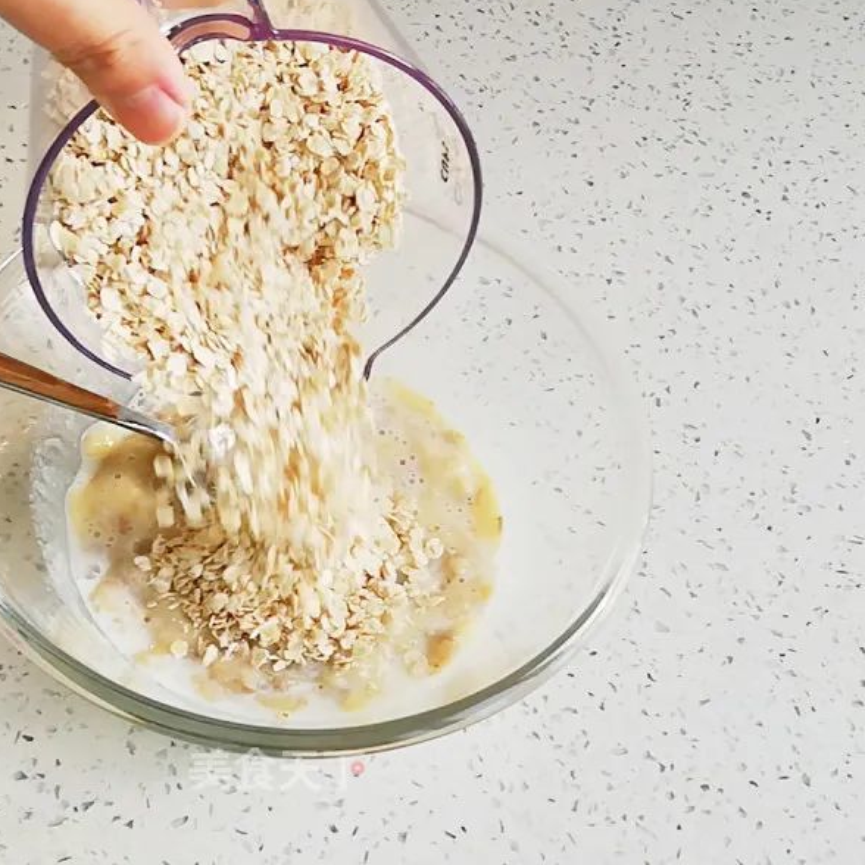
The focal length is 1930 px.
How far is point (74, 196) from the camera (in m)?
0.558
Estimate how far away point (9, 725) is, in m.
0.582
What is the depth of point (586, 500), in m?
0.626
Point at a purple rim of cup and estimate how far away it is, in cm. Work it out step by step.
Location: (252, 34)
Opposite edges: (27, 206), (455, 105)
Size in the image = √((455 - 27)² + (206 - 105)²) = 440 px
Physical size ≈ 11.9 cm
Distance from the camera = focal length · physical size / size in the image = 1930 · 11.9 / 440 = 52.2 cm
